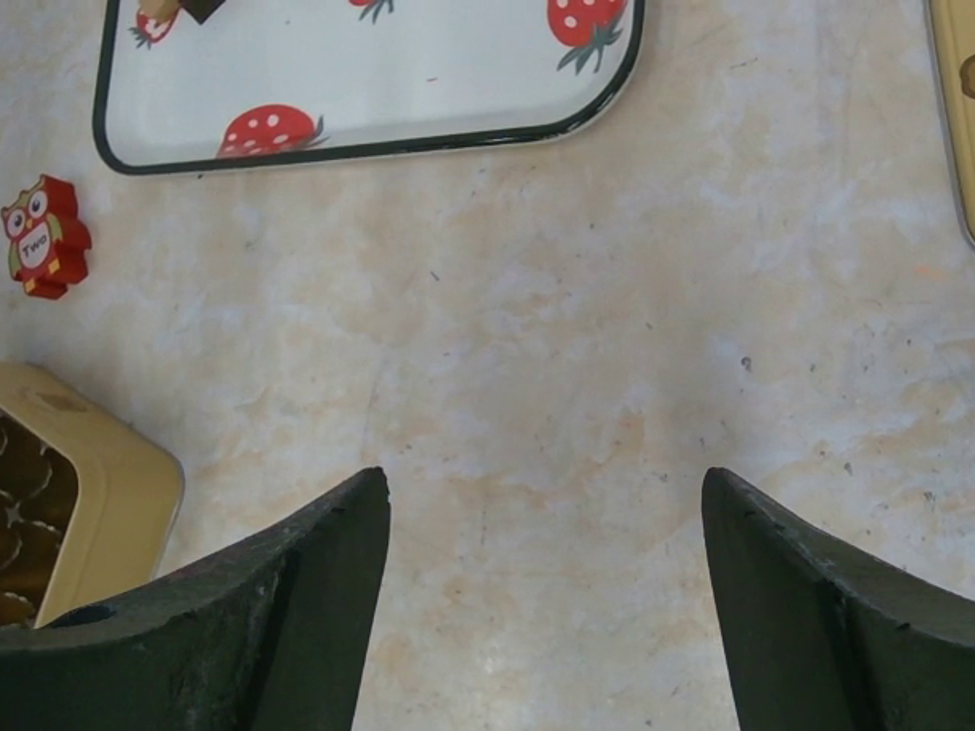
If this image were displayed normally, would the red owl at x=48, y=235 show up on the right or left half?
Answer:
left
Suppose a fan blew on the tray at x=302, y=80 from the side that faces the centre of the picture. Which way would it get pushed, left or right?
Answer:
left
